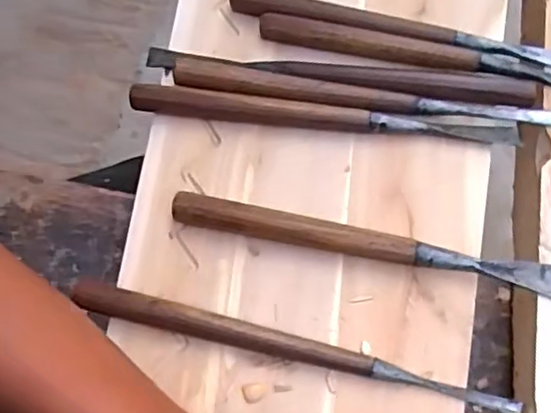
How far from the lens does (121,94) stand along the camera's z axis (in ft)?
3.807

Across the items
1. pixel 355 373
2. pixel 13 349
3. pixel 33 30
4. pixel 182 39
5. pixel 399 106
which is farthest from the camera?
pixel 33 30

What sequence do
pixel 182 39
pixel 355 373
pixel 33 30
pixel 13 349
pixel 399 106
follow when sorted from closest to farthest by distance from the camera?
pixel 13 349, pixel 355 373, pixel 399 106, pixel 182 39, pixel 33 30

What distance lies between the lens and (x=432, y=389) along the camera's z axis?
1.133 ft

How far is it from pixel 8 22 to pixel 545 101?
3.643 ft

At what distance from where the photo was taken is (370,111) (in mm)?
408

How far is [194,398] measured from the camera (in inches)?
14.03

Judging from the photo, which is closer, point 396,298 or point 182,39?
point 396,298

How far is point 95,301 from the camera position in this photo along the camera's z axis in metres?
0.364

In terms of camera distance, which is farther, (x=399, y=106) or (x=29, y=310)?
(x=399, y=106)

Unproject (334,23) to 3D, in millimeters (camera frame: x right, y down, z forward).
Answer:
(41, -125, 438)

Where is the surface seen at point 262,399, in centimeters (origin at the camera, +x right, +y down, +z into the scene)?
(-0.7, 10.6, 35.1)

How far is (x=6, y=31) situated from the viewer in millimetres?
1244

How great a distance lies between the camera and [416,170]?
40.8 centimetres

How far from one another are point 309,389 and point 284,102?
0.182m

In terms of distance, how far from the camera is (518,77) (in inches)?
16.36

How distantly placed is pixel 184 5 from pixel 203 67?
0.216 ft

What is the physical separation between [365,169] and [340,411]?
0.504 feet

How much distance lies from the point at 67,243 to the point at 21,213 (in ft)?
0.140

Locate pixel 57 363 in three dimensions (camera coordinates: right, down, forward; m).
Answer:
(-0.098, 0.072, 0.301)

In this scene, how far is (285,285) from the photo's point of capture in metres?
0.381

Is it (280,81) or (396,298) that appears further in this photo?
(280,81)

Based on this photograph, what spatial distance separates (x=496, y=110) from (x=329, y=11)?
0.435ft
